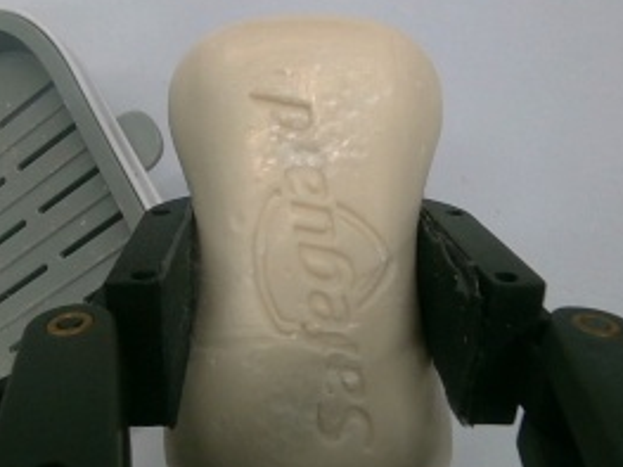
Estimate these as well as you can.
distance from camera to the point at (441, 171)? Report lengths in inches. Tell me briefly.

The camera is 7.9 inches from the point at (441, 171).

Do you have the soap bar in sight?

Yes.

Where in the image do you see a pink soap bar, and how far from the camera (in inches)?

I can't tell, because I don't see any pink soap bar.

